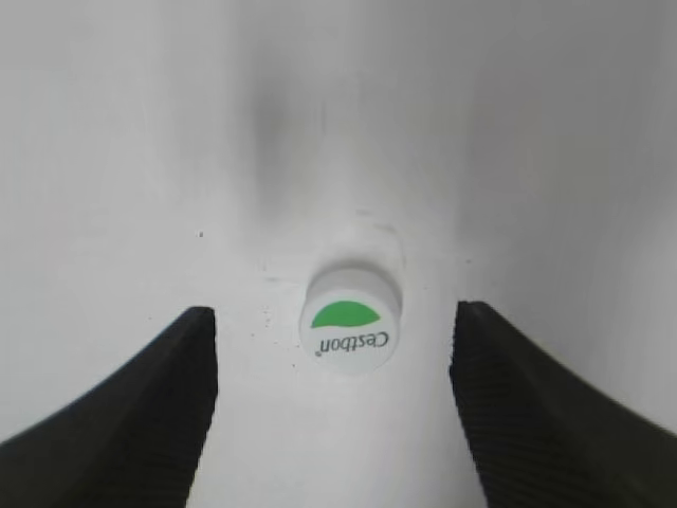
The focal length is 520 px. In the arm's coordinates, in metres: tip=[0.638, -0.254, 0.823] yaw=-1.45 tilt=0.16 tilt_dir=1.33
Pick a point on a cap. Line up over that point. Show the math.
Cap: at (349, 327)
Spot straight below the gripper: (352, 277)
Error right in the picture ≈ 0.000 m
Error up in the picture ≈ -0.015 m
Picture right, in the arm's axes = (cos(yaw), sin(yaw)) = (cos(-1.45), sin(-1.45)) = (0.121, -0.993)
Picture up, in the arm's axes = (-sin(yaw), cos(yaw)) = (0.993, 0.121)
Move = error right * picture right + error up * picture up = 0.000 * (0.121, -0.993) + (-0.015) * (0.993, 0.121) = (-0.015, -0.002) m
Goal = tip + move = (0.638, -0.254) + (-0.015, -0.002) = (0.623, -0.256) m
Distance to move = sqrt((-0.015)^2 + (-0.002)^2) = 0.015 m
Lined up before the move (within 0.02 m)? 0.015 < 0.02, so yes
